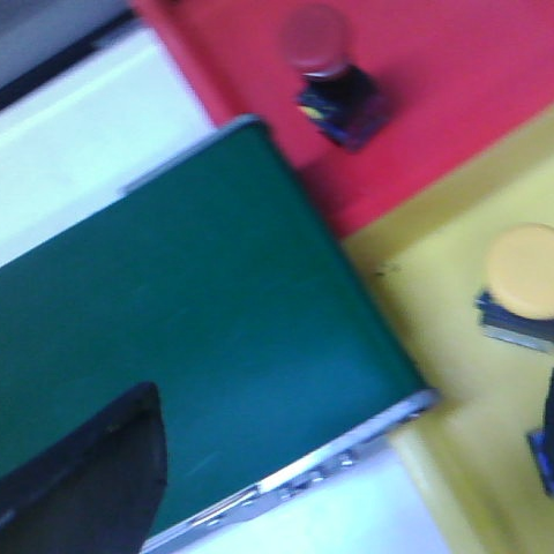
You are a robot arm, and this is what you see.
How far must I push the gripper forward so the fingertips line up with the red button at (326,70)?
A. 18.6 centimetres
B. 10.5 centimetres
A.
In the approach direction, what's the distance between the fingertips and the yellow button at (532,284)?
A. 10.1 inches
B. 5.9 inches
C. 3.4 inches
C.
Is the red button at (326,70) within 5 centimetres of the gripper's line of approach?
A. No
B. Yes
A.
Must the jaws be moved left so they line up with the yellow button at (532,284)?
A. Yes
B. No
B.
